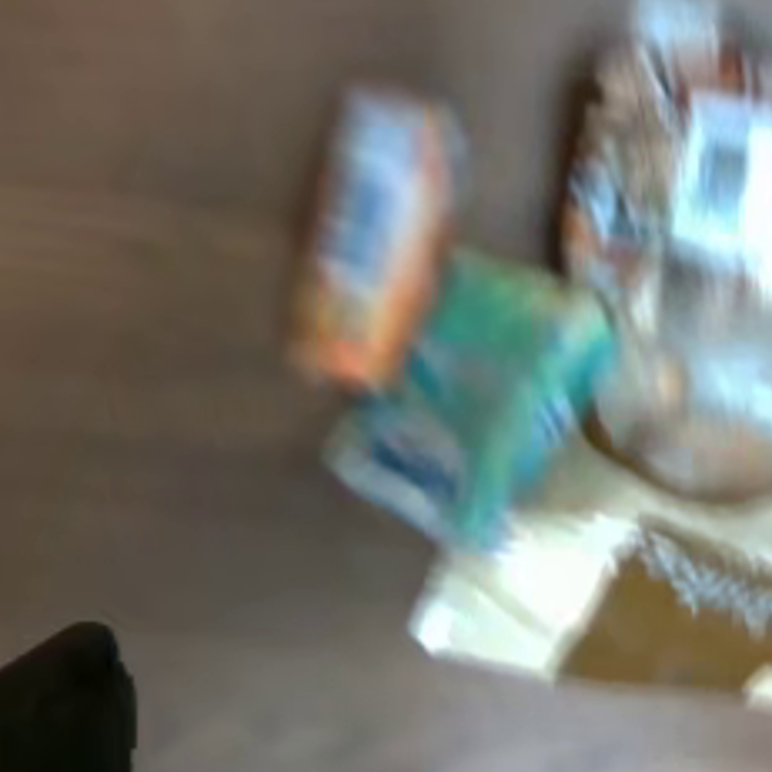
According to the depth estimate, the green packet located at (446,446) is 28.5 centimetres from the camera.
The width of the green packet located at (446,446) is 4.8 centimetres.
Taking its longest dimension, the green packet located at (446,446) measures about 7.6 centimetres.
